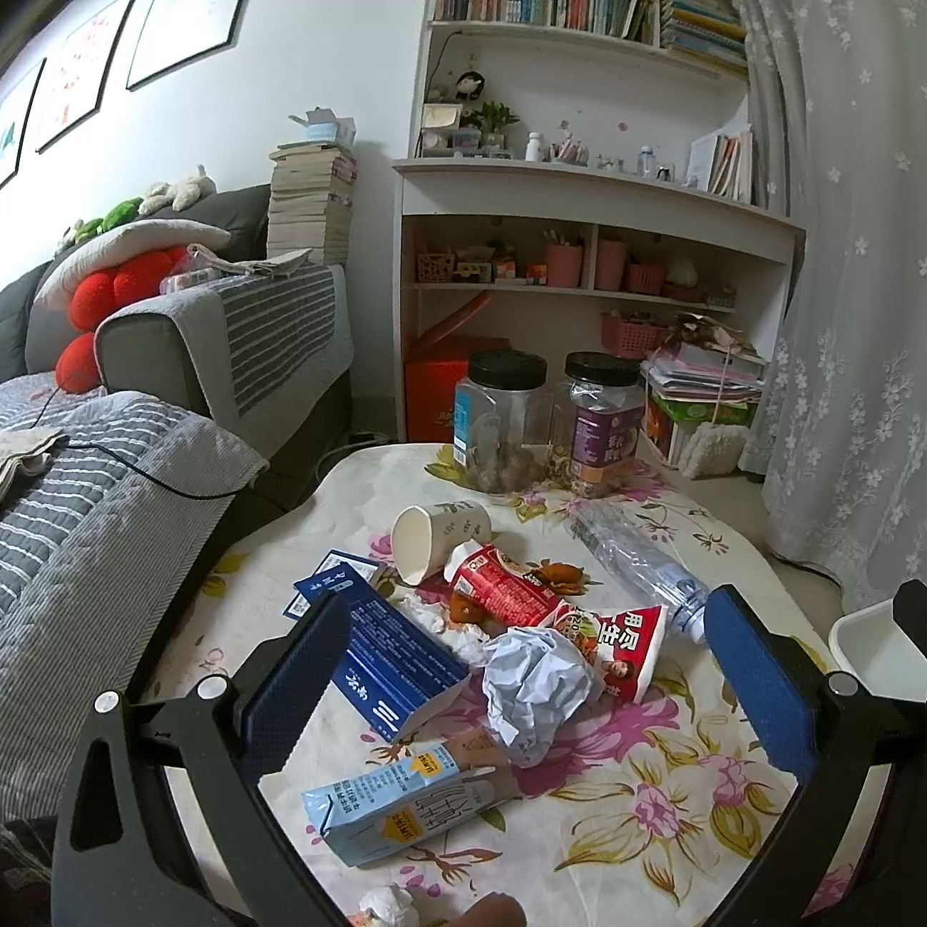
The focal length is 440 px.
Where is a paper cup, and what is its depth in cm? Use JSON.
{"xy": [423, 535], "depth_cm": 36.2}
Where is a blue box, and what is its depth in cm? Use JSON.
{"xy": [396, 674], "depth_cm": 26.4}
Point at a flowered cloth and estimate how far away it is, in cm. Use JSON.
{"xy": [649, 806], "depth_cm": 21.7}
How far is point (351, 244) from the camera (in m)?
1.079
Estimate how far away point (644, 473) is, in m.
0.624
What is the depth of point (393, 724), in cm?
24.7
